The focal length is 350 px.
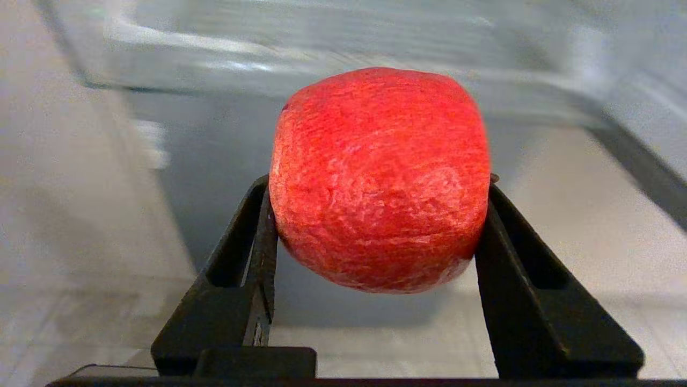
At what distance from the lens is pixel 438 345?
986 mm

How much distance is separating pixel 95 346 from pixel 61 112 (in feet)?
2.258

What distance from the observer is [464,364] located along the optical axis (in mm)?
954

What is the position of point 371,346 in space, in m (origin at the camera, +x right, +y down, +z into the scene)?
(0.074, 0.431, 0.983)

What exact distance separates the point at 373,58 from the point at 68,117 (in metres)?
0.525

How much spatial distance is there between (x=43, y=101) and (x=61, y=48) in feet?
0.376

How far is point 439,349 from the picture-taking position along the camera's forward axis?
0.979 meters

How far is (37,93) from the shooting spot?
54.8 cm

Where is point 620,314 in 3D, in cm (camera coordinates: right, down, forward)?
(86.2, 37.5, 107.1)

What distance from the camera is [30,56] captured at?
1.660ft

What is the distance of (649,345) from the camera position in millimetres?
1015

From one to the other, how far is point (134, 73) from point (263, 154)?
0.215m

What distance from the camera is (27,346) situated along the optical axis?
3.032 feet

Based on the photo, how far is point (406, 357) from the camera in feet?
3.164

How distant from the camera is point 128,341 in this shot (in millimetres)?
947

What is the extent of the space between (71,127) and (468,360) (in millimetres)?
1071

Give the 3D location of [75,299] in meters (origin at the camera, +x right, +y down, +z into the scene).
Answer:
(-0.800, 0.309, 1.015)
